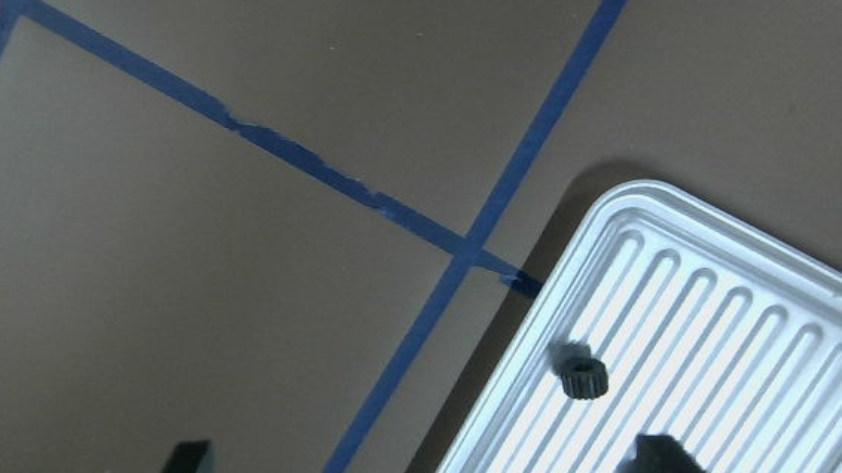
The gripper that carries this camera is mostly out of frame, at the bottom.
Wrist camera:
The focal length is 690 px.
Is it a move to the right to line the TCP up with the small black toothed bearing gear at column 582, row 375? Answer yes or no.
yes
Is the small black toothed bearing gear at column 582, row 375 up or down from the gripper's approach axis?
Shift down.
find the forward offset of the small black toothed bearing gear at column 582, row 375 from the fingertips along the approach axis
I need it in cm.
15.5 cm or so.
